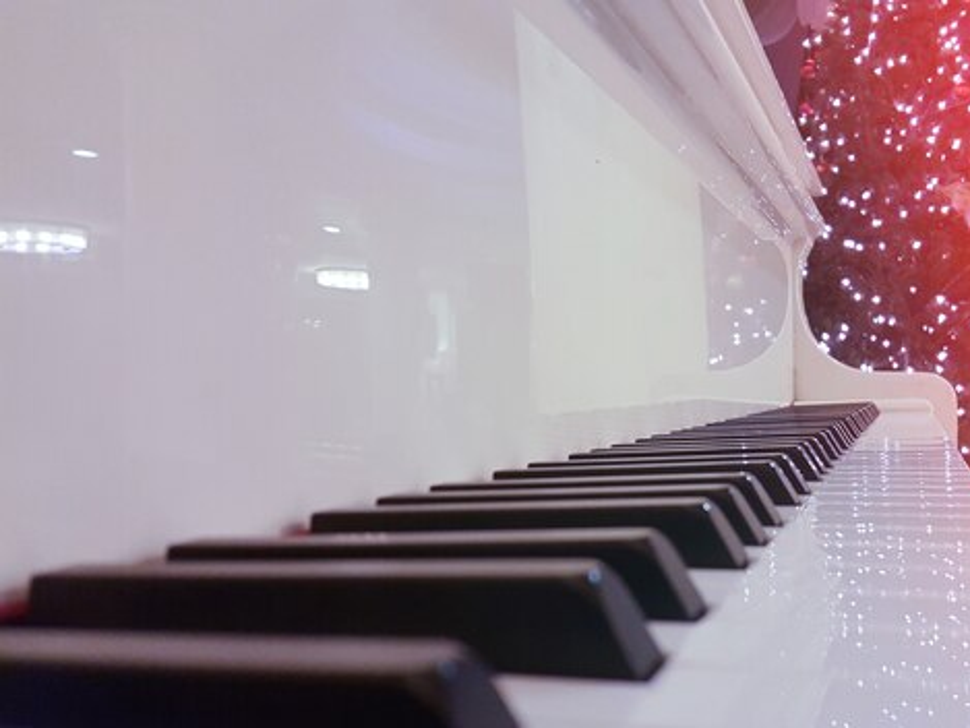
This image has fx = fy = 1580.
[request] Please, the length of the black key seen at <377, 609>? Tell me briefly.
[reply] At its longest, the black key seen at <377, 609> measures roughly 0.092 metres.
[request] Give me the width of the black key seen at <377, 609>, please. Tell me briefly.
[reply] Width-wise, the black key seen at <377, 609> comes in at 0.010 metres.
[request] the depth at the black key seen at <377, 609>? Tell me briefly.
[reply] The black key seen at <377, 609> sits 0.238 metres from the camera.
